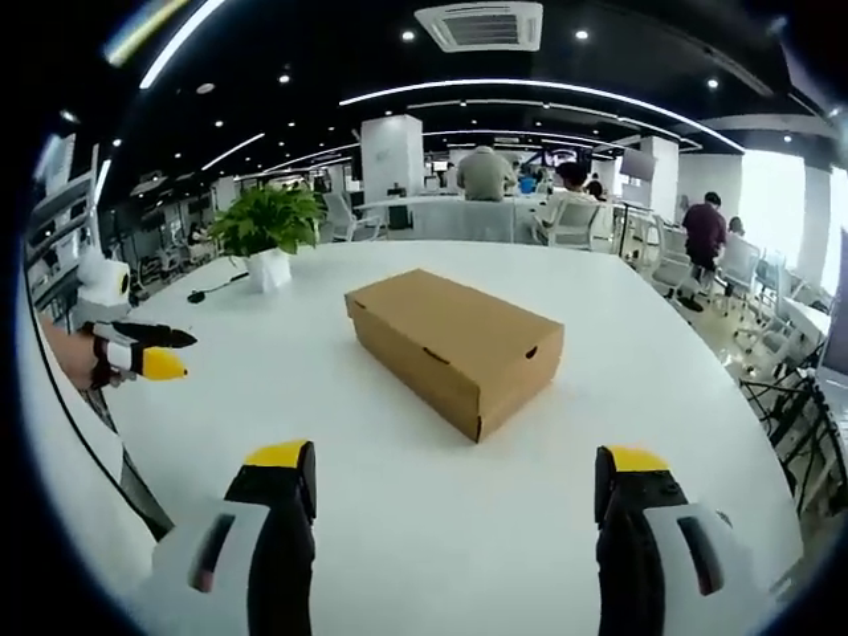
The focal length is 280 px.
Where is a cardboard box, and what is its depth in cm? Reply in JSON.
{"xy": [475, 354], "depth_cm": 27.6}
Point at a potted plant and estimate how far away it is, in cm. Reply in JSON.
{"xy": [269, 221], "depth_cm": 63.6}
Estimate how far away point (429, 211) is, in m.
1.308
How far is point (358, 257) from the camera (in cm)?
95.6
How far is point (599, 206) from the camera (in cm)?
204.5
